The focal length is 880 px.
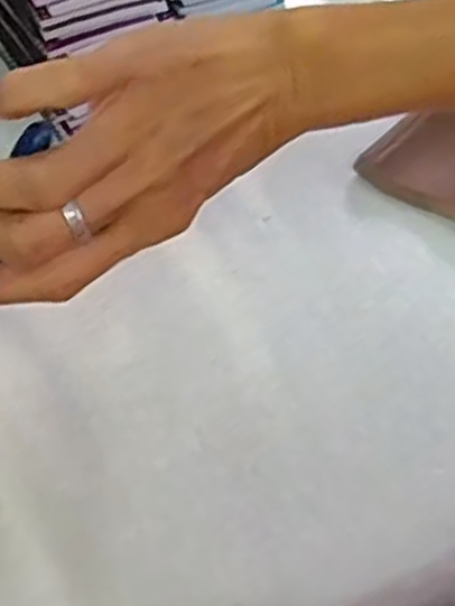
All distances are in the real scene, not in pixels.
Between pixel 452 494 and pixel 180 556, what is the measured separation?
0.145m

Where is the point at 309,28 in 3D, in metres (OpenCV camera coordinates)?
(0.031, -0.102, 0.321)

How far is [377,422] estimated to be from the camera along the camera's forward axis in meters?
0.512

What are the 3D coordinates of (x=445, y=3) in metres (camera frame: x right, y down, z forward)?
(0.080, -0.109, 0.315)

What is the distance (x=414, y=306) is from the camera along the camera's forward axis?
55.6 centimetres

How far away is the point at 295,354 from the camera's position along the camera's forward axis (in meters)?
0.539

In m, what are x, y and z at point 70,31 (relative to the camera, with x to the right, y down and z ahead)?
(-0.106, -0.181, 0.569)

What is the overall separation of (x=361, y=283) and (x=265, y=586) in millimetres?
199

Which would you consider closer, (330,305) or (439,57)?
(439,57)

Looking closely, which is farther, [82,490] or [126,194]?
[82,490]

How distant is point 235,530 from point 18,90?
0.905 feet

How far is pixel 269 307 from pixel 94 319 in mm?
109

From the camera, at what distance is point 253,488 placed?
48.3 centimetres

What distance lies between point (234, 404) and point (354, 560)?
0.104 meters

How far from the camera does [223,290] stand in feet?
1.848

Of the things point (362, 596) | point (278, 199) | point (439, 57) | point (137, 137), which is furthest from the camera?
point (278, 199)

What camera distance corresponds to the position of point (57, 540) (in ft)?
1.525

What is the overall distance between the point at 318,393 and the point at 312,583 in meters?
0.107

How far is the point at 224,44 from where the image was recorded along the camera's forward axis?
0.312 metres

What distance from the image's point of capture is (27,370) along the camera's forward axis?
1.686 ft

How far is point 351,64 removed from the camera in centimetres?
32.4

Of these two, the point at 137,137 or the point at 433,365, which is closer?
the point at 137,137

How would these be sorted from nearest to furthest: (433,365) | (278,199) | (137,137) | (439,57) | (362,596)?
(137,137) → (439,57) → (362,596) → (433,365) → (278,199)
